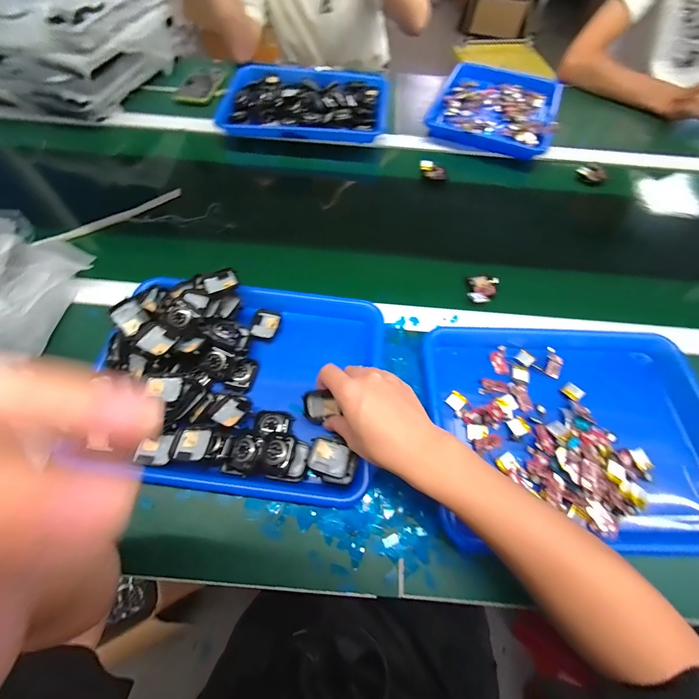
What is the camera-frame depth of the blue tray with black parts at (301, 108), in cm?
65.0
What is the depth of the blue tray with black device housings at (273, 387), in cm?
37.4
